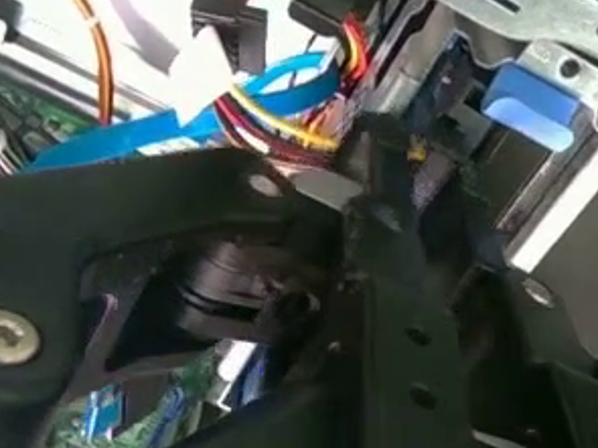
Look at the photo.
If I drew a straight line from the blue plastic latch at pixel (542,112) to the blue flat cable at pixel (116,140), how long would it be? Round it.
4 in

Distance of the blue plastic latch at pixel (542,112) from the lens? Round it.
5 in

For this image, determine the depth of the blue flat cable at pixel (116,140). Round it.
8 in

